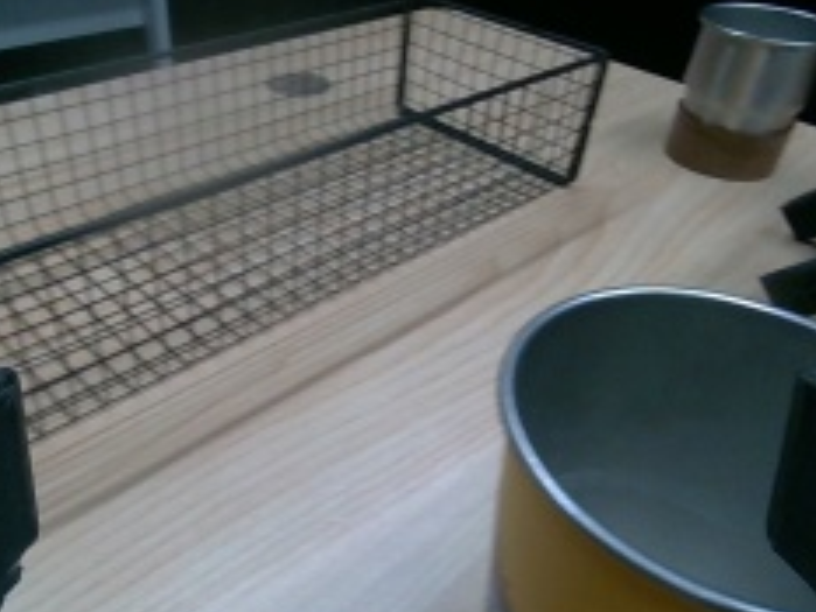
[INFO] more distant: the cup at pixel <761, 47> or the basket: The cup.
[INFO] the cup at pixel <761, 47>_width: 6.8 centimeters.
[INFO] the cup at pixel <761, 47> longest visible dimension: 11.2 centimeters.
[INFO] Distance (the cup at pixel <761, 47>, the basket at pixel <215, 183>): 33.7 centimeters.
